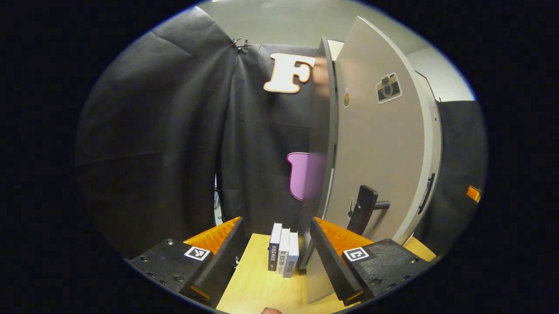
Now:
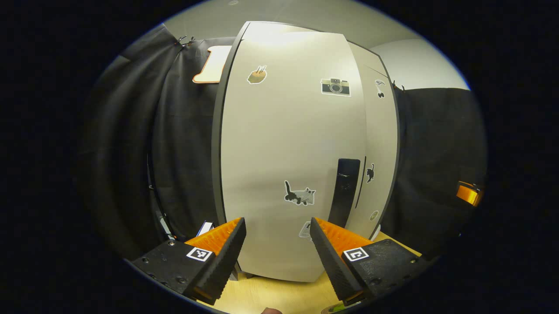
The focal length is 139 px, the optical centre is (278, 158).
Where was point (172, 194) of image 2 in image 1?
[236, 195]
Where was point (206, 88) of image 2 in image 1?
[279, 97]
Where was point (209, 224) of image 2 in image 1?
[279, 225]
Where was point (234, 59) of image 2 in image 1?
[337, 84]
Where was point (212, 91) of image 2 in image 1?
[285, 101]
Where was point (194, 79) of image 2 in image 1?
[265, 87]
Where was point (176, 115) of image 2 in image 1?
[246, 121]
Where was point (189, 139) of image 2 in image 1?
[261, 144]
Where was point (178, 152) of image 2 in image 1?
[248, 156]
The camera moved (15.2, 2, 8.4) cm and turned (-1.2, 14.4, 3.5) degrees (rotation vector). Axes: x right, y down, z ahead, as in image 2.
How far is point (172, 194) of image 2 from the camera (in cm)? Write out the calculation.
Match in image 1: (236, 195)
Lens distortion: too large to triangulate
Depth ≈ 49.8 cm
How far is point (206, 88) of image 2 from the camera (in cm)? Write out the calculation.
Match in image 1: (279, 97)
Lens distortion: too large to triangulate
Depth ≈ 49.1 cm
